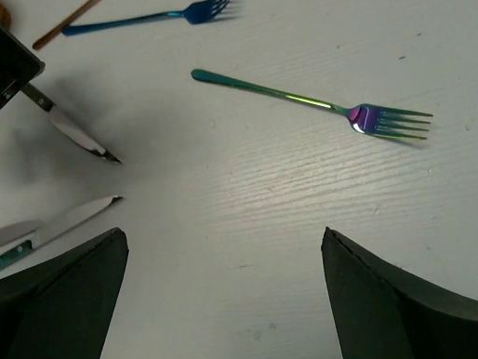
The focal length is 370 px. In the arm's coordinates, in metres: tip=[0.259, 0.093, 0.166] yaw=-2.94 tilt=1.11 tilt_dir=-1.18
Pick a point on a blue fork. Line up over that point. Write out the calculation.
Blue fork: pixel (200, 12)
Where the gripper would land: (298, 252)
Error right in the picture ≈ -0.087 m
Error up in the picture ≈ 0.231 m
Picture right, in the arm's axes = (cos(yaw), sin(yaw)) = (cos(-2.94), sin(-2.94)) = (-0.980, -0.200)
Picture up, in the arm's axes = (-sin(yaw), cos(yaw)) = (0.200, -0.980)
Move = error right * picture right + error up * picture up = -0.087 * (-0.980, -0.200) + 0.231 * (0.200, -0.980) = (0.131, -0.209) m
New position = tip + move = (0.259, 0.093) + (0.131, -0.209) = (0.390, -0.116) m
Distance to move = sqrt(0.131^2 + (-0.209)^2) = 0.247 m
Lined up to begin with (within 0.02 m)? 0.247 >= 0.02, so no
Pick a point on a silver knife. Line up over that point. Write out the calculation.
Silver knife: pixel (64, 223)
Where the gripper would land: (298, 252)
Error right in the picture ≈ -0.238 m
Error up in the picture ≈ 0.031 m
Picture right, in the arm's axes = (cos(yaw), sin(yaw)) = (cos(-2.94), sin(-2.94)) = (-0.980, -0.200)
Picture up, in the arm's axes = (-sin(yaw), cos(yaw)) = (0.200, -0.980)
Move = error right * picture right + error up * picture up = -0.238 * (-0.980, -0.200) + 0.031 * (0.200, -0.980) = (0.239, 0.017) m
New position = tip + move = (0.259, 0.093) + (0.239, 0.017) = (0.498, 0.110) m
Distance to move = sqrt(0.239^2 + 0.017^2) = 0.240 m
Lined up to begin with (within 0.02 m)? 0.240 >= 0.02, so no
